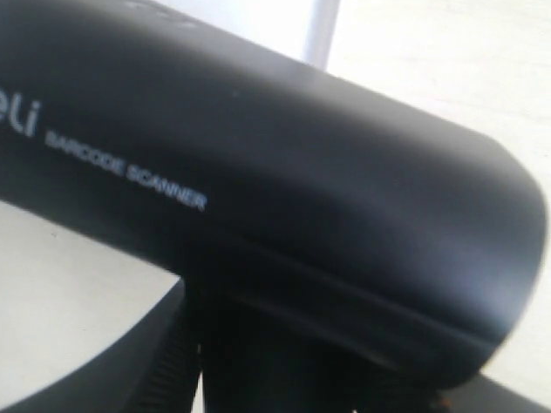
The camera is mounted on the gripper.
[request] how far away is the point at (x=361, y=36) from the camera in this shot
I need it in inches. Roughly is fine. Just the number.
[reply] 8
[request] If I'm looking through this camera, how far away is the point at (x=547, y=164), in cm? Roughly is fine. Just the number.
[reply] 18
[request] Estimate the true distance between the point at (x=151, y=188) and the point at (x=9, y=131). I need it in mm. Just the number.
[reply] 22
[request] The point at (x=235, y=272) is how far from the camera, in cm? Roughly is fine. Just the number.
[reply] 6
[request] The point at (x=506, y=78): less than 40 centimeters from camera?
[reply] Yes
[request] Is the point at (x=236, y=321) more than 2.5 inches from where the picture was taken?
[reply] Yes
